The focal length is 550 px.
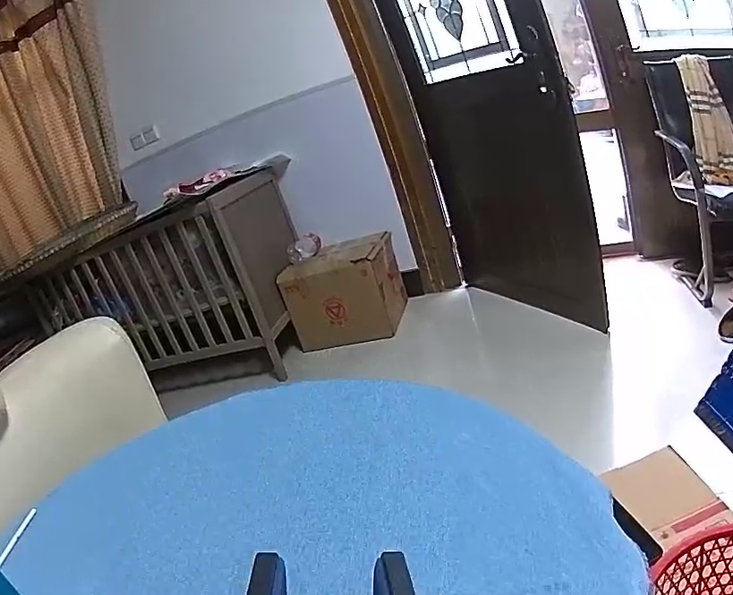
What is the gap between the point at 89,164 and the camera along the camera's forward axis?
2.84 metres

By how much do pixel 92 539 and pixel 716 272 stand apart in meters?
2.51

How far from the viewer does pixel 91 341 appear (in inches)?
39.16

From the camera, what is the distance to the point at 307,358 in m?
2.46

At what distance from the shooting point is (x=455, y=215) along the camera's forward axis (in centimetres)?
261.4

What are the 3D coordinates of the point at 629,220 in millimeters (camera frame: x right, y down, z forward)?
(1343, -458, 2598)

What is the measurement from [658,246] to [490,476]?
93.80 inches

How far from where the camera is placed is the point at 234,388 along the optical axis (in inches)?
91.57

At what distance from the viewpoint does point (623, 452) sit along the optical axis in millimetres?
1340

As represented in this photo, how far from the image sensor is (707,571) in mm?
406

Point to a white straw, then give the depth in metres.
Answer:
(18, 534), 0.656 metres

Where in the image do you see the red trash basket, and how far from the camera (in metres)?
(671, 592), 0.399 metres

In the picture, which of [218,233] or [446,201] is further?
[446,201]

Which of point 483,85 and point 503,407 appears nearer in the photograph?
point 503,407

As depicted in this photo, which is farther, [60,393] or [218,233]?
[218,233]

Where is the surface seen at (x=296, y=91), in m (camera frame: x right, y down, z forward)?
(-0.318, -1.030, 2.566)

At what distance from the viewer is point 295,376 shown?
234.1 centimetres

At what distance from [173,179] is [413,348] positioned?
160.9 cm

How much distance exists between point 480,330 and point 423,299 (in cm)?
52.6

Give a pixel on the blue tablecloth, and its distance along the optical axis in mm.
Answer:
[323, 476], 604 mm
